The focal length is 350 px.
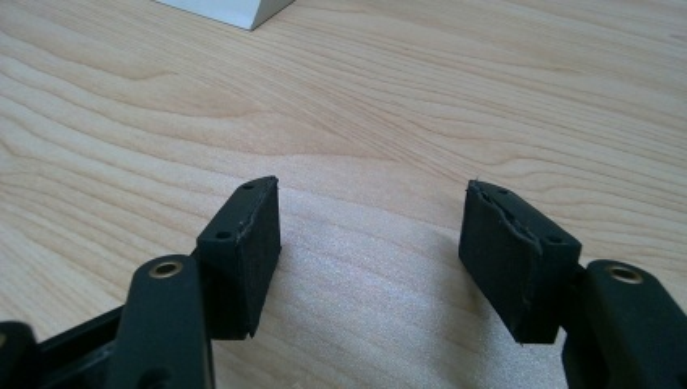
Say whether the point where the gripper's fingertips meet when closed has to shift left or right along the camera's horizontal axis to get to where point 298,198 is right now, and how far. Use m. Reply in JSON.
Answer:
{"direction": "left", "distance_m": 0.024}

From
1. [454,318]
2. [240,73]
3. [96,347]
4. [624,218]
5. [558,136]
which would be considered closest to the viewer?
[96,347]

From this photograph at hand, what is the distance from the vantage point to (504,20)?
19.2cm

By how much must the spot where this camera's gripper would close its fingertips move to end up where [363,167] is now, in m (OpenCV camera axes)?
(-0.001, -0.016, 0.014)

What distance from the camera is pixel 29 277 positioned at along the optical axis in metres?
0.100

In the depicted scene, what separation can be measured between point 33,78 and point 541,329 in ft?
0.689

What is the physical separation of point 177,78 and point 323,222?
0.329ft

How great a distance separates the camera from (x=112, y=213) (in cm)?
11.3

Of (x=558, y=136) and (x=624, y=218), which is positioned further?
(x=558, y=136)

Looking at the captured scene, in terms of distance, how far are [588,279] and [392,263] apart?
5.2 cm

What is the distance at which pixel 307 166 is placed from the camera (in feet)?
0.415

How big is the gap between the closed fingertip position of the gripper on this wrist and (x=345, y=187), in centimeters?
1.5

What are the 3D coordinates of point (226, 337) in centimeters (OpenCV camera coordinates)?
(-2.3, 2.8, 6.9)

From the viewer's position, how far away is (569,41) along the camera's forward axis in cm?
18.1

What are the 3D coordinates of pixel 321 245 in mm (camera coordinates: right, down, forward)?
(-6, 16, 108)

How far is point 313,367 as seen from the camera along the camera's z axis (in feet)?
0.287

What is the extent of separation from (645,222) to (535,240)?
7.9 cm

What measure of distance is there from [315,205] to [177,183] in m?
0.048

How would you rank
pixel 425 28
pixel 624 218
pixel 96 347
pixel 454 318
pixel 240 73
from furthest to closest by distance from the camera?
pixel 425 28
pixel 240 73
pixel 624 218
pixel 454 318
pixel 96 347

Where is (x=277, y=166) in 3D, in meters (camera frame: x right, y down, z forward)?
(-0.023, -0.010, 0.126)

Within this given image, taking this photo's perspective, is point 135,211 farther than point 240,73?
No

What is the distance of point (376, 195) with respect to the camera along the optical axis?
0.392 ft

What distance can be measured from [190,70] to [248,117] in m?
0.044

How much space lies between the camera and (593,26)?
0.189 m

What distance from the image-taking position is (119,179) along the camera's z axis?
0.398 feet

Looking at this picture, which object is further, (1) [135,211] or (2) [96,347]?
(1) [135,211]

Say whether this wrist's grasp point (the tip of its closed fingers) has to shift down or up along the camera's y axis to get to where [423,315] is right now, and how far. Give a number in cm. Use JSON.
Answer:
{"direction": "down", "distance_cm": 2.6}
